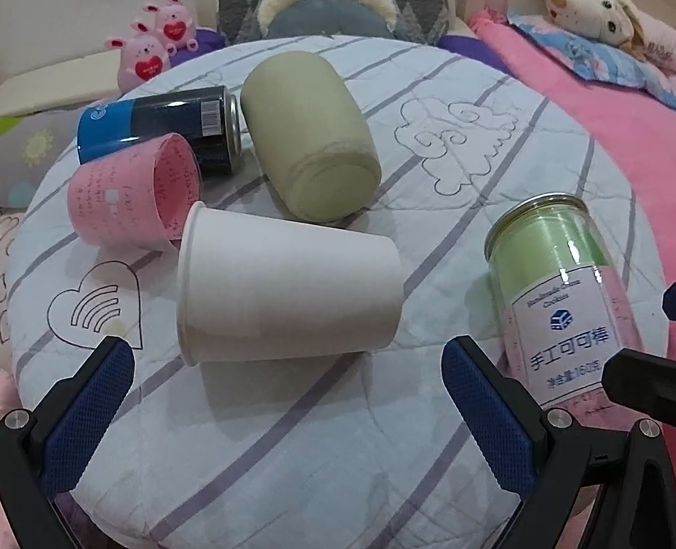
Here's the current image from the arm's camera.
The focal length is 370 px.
[request] Estimate how far pixel column 388, row 202 lies from pixel column 557, row 222 in the physical scene. No need to be exact.
[reply] 12 centimetres.
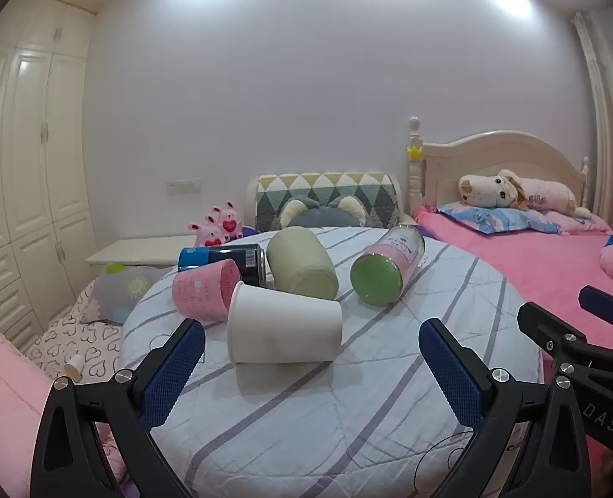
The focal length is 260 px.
[request] Estimate how far pixel column 377, row 201 lies from pixel column 424, row 387 in the physical scene. No need to be exact.
[reply] 106 centimetres.
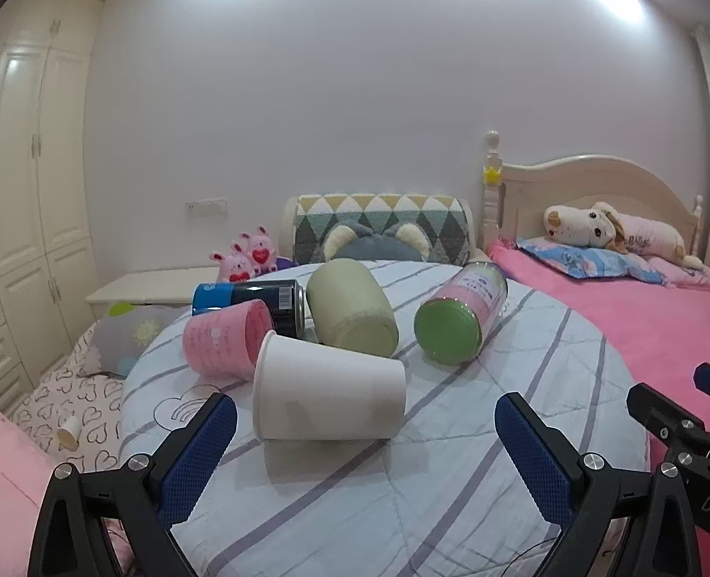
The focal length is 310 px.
[request] Estimate how far pixel column 507, row 224 lies from pixel column 194, row 108 in the physical scene. No need to be exact.
[reply] 154 centimetres.
